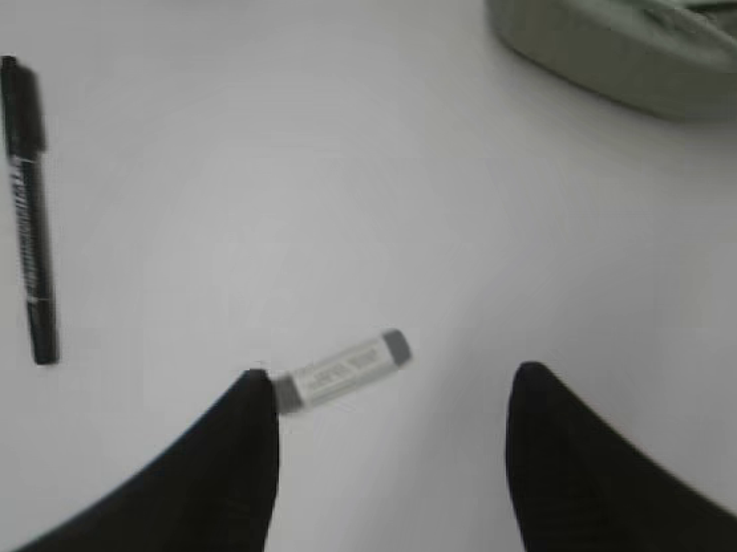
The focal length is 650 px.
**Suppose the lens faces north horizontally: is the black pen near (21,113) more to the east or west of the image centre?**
west

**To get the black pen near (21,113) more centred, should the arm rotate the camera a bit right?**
no

